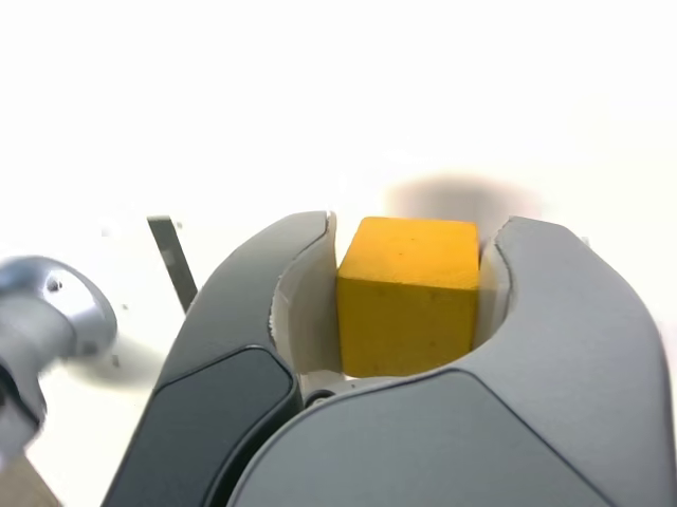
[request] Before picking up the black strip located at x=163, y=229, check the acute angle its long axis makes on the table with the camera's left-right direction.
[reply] 80°
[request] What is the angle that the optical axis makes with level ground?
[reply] 60°
